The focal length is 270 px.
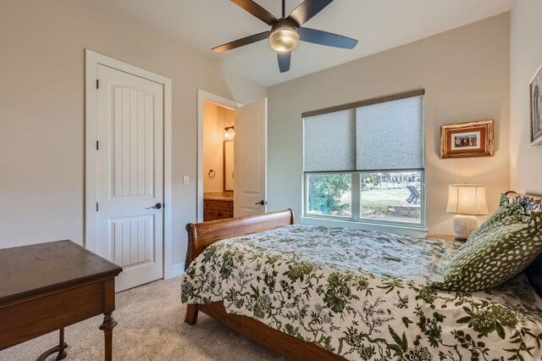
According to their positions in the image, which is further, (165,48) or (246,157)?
(246,157)

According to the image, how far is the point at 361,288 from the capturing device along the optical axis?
4.19 feet

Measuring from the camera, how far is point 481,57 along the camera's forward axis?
272 cm

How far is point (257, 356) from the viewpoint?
173 cm

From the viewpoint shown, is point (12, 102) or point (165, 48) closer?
point (12, 102)

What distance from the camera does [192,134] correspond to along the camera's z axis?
3.39 m

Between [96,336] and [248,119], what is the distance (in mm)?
2805

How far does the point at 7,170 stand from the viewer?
2.05 m

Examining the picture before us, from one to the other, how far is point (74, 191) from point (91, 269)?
64.1 inches

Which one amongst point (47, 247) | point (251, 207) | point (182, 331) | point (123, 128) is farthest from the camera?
point (251, 207)

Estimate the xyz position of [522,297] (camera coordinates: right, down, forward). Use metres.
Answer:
(1.03, 0.48, 1.09)

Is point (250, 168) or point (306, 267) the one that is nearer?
point (306, 267)

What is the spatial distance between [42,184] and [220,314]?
1.83 m

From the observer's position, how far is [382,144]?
133 inches

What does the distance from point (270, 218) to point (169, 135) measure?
5.15ft

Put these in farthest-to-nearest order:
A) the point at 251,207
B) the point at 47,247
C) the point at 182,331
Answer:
the point at 251,207
the point at 182,331
the point at 47,247

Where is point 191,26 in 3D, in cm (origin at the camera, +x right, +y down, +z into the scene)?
(-85, -164, 285)

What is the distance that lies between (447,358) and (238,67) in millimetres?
3791

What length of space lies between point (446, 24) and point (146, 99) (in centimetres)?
331

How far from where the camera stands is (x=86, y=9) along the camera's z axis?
2477 mm

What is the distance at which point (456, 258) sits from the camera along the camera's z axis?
127 centimetres

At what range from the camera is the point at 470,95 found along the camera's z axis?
9.10 ft

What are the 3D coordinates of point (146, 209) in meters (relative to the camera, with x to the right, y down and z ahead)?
(-1.38, 0.32, 2.94)
